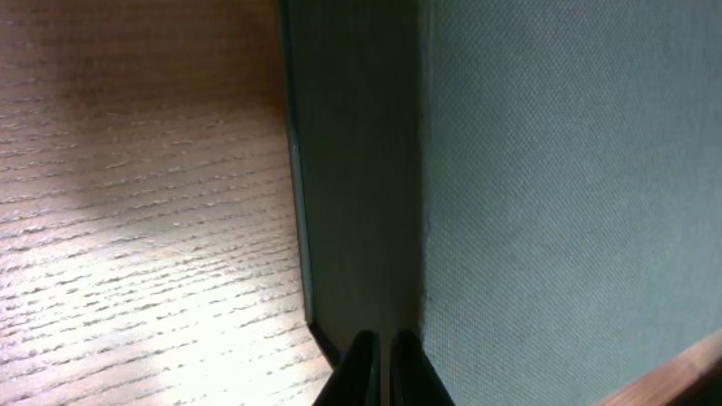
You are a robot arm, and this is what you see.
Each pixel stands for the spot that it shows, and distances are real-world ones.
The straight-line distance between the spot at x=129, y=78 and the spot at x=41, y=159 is 0.032 metres.
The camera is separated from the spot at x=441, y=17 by 0.070 metres.
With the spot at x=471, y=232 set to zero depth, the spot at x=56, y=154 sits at 0.037 metres.
